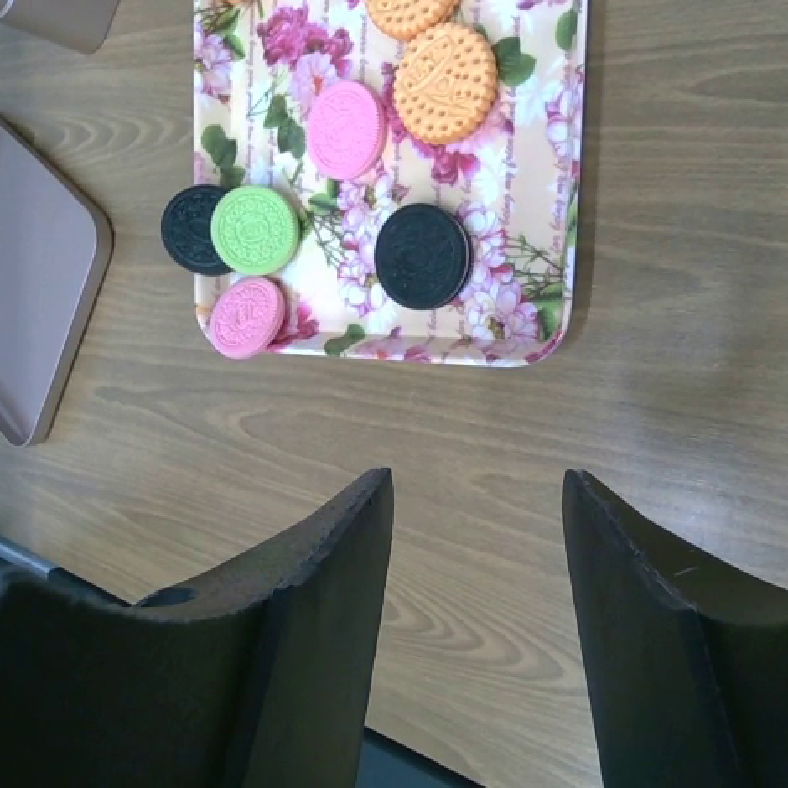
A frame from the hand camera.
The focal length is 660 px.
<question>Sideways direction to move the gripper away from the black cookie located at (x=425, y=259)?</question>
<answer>right</answer>
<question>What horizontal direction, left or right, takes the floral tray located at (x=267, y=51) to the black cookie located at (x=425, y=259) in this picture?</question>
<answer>right</answer>
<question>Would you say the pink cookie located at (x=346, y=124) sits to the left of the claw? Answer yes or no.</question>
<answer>yes</answer>
